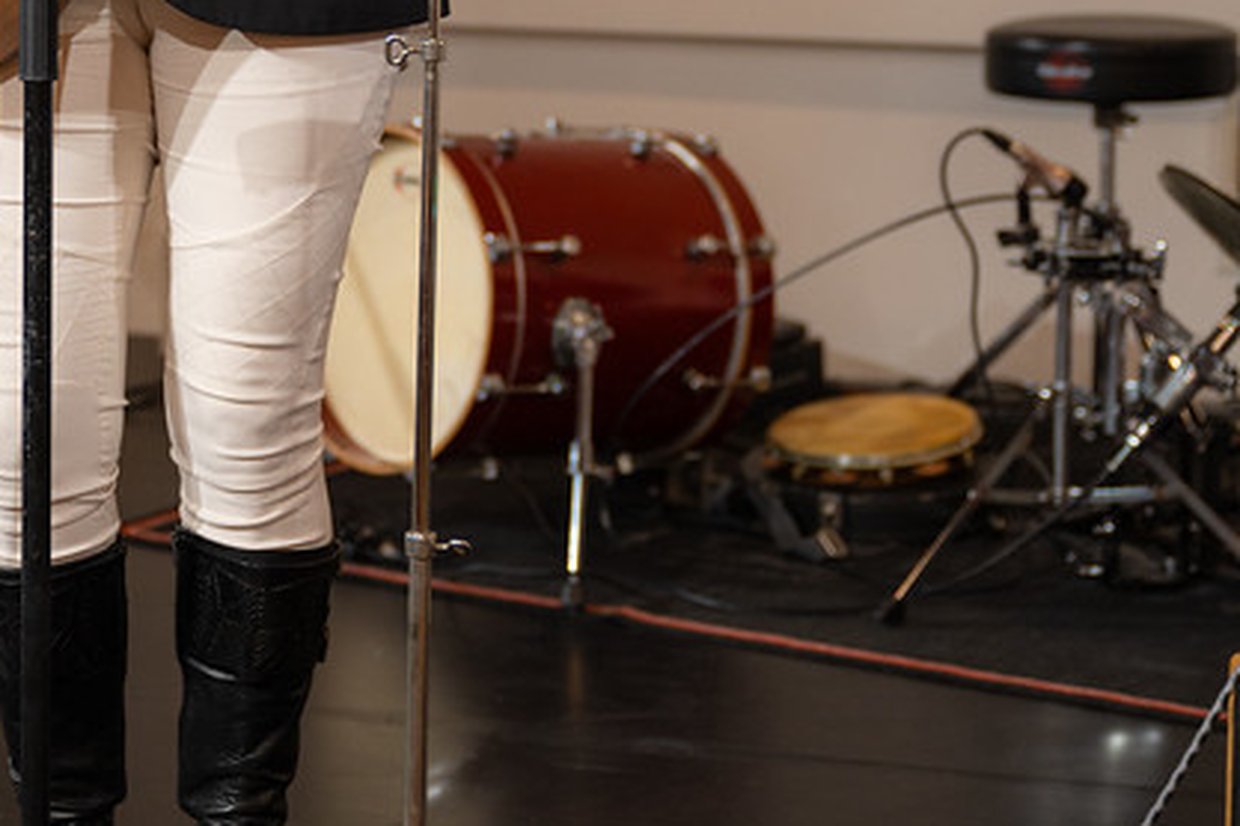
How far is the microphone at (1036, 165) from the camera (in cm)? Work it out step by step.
Opposite edges: (977, 128), (1088, 191)
Real span across the view ≈ 19.7 cm
Span in pixels = √((1088 - 977)² + (191 - 128)²) = 128 px
Focal length ≈ 2650 px
Distance from the camera = focal length · real span / span in pixels = 2650 · 19.7 / 128 = 407.9 cm
